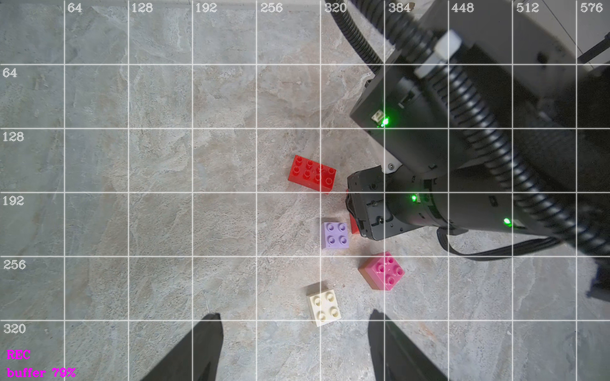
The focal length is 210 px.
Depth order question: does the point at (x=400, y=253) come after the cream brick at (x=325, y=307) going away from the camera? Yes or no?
yes
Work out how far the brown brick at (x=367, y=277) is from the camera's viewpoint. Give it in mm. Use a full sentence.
From the viewpoint of this photo, the brown brick at (x=367, y=277) is 271 mm away.
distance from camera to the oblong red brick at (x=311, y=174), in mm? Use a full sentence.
The distance from the camera to the oblong red brick at (x=311, y=174) comes out to 291 mm.
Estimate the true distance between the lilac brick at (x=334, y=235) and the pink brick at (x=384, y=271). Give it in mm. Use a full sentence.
The actual distance between the lilac brick at (x=334, y=235) and the pink brick at (x=384, y=271) is close to 70 mm.
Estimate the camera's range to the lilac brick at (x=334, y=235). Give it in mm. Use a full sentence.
Seen from the camera, the lilac brick at (x=334, y=235) lies at a depth of 271 mm.
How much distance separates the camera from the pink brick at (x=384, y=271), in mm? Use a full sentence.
Along the camera's viewing axis, the pink brick at (x=384, y=271) is 248 mm out.
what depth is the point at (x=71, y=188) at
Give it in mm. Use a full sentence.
Seen from the camera, the point at (x=71, y=188) lies at a depth of 252 mm.
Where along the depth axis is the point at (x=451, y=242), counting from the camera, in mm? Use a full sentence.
The picture puts the point at (x=451, y=242) at a depth of 318 mm.
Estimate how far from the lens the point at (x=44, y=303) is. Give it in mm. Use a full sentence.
The point at (x=44, y=303) appears at a camera distance of 217 mm.
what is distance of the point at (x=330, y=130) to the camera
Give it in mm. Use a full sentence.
The distance from the camera to the point at (x=330, y=130) is 339 mm.
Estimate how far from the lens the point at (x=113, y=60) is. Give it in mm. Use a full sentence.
The depth of the point at (x=113, y=60) is 313 mm.
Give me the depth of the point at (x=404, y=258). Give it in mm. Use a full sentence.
In this image, the depth of the point at (x=404, y=258) is roughly 297 mm.
